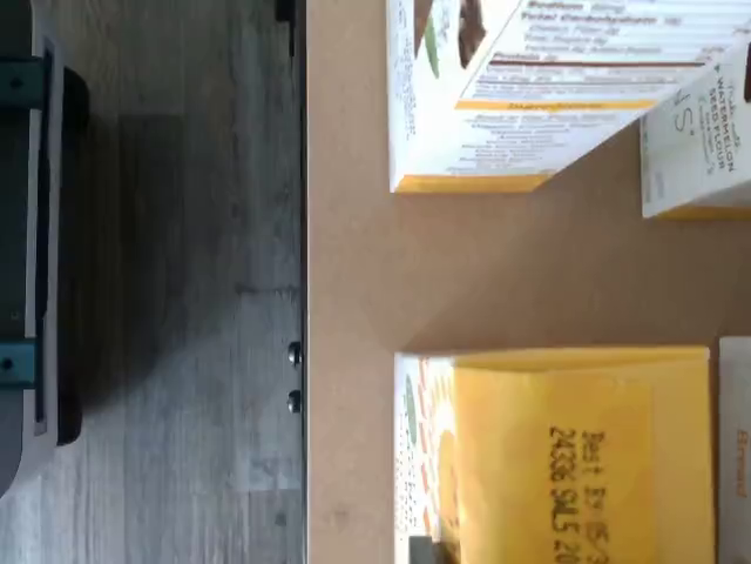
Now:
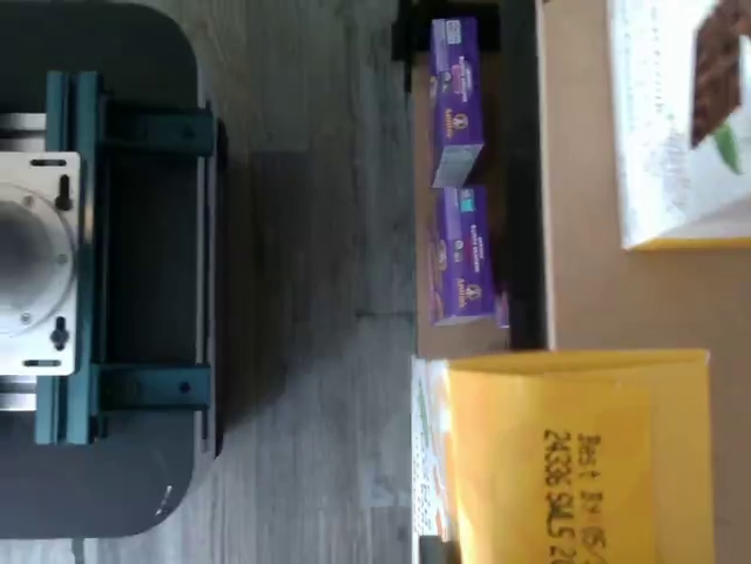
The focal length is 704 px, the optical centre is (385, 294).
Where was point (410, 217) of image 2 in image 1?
[294, 189]
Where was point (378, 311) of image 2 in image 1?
[259, 288]
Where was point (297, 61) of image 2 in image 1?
[173, 18]
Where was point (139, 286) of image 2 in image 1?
out of view
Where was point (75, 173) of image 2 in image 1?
out of view
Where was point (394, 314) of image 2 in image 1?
[276, 290]
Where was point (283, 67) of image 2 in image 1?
[157, 24]
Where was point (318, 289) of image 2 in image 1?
[194, 263]
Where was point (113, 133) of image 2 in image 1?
out of view
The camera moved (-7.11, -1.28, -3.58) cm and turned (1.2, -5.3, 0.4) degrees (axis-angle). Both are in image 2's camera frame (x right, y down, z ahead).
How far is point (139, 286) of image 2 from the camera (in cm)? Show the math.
In image 1: out of view, so can't triangulate
Depth by eye: about 67.8 cm
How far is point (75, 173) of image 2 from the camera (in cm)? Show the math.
In image 1: out of view, so can't triangulate
Depth by eye: about 61.3 cm
